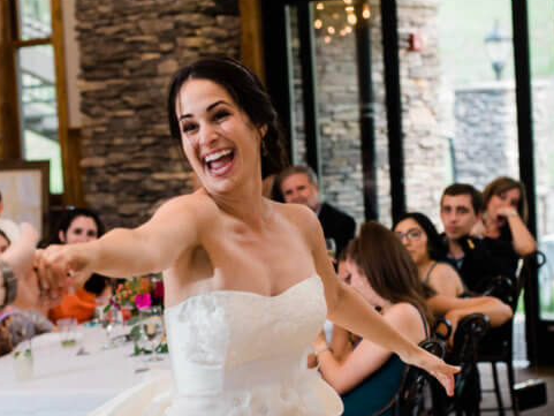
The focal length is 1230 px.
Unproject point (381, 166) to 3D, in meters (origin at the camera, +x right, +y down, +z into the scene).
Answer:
(0.79, -0.31, 9.33)

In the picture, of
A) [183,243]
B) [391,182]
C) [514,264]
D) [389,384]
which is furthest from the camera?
[391,182]

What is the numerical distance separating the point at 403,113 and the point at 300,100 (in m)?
0.92

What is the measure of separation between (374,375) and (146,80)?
5.31 meters

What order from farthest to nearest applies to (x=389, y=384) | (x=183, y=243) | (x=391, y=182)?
(x=391, y=182)
(x=389, y=384)
(x=183, y=243)

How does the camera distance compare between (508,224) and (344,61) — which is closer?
(508,224)

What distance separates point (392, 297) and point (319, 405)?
1636mm

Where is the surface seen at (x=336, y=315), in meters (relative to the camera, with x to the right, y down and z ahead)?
(0.15, 0.26, 3.02)

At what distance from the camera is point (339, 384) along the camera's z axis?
13.7 ft

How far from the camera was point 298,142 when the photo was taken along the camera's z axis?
9580mm

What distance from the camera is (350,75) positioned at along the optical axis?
9.32 metres

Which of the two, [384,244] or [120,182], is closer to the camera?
[384,244]

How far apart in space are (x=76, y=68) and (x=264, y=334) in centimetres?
759

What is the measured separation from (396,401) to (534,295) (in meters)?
4.46

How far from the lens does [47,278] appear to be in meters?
1.82

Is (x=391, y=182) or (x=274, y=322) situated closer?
(x=274, y=322)

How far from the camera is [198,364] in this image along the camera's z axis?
2.60 meters

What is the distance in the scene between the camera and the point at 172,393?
2.87m

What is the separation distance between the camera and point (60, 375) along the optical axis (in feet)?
14.4

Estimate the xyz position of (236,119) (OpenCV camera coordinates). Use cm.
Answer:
(-9, -19, 269)

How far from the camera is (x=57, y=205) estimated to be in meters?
9.97

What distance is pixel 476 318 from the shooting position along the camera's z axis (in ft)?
15.5

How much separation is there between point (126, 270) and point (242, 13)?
7.35 m
